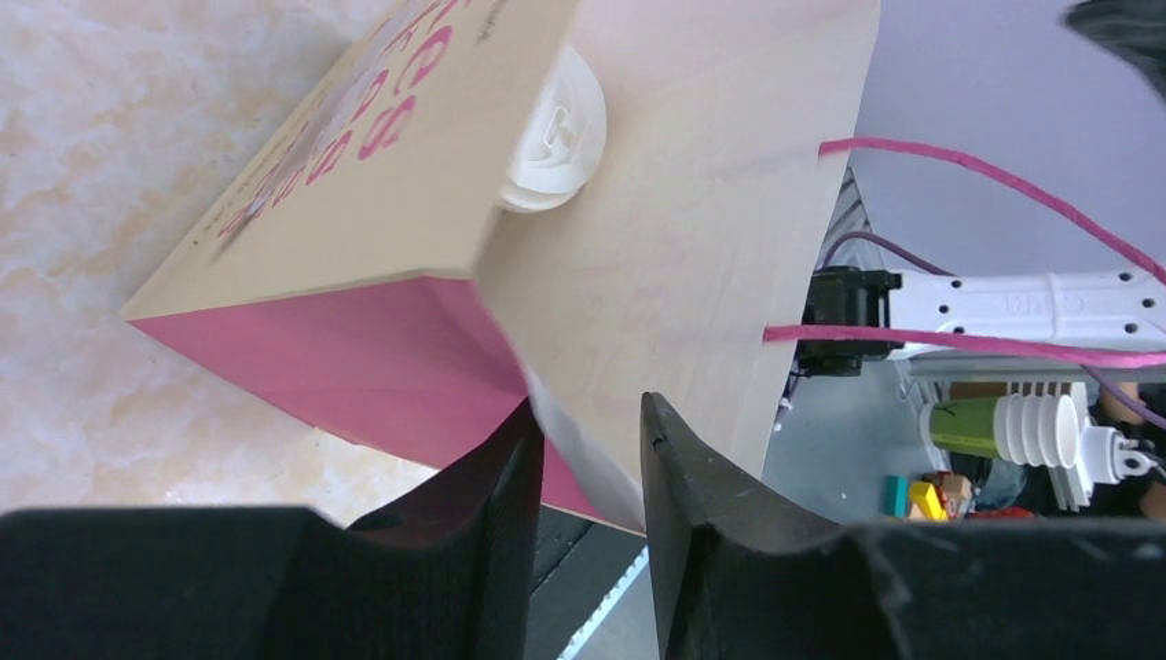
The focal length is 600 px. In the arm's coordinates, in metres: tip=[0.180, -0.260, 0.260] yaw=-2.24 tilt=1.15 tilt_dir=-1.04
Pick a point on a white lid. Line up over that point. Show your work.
White lid: at (564, 138)
Going straight down, the gripper lands at: (320, 410)
Error right in the image ≈ 0.062 m
Error up in the image ≈ 0.128 m
Image right, in the arm's axes = (cos(yaw), sin(yaw)) = (cos(-2.24), sin(-2.24)) = (-0.620, -0.784)
Image up, in the arm's axes = (-sin(yaw), cos(yaw)) = (0.784, -0.620)
Move = error right × image right + error up × image up = 0.062 × (-0.620, -0.784) + 0.128 × (0.784, -0.620) = (0.062, -0.128) m
New position = tip + move = (0.180, -0.260) + (0.062, -0.128) = (0.242, -0.388) m
Distance to move = √(0.062² + (-0.128)²) = 0.142 m
Lined up to begin with (within 0.02 m)? 0.142 ≥ 0.02, so no
